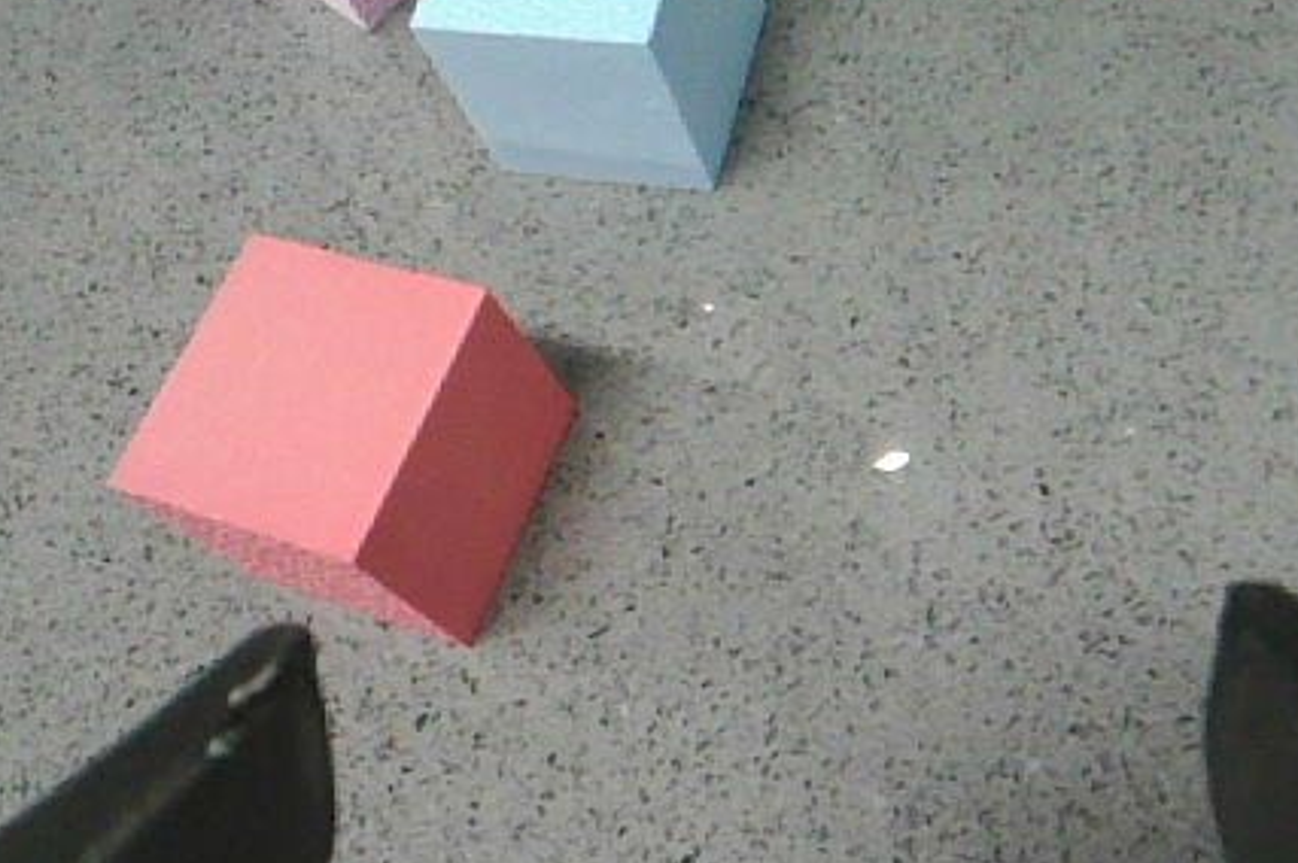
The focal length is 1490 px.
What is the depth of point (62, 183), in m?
0.429
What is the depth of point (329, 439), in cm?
29.9
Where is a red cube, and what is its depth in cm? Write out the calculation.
Position in the image: (354, 426)
Edge pixels: (186, 351), (533, 500)
Span in the image = sqrt((533 - 186)^2 + (500 - 351)^2) = 378 px
Physical span ≈ 8.1 cm
Depth = focal length * physical span / span in the image = 1490 * 8.1 / 378 = 31.9 cm
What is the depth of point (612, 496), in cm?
34.6
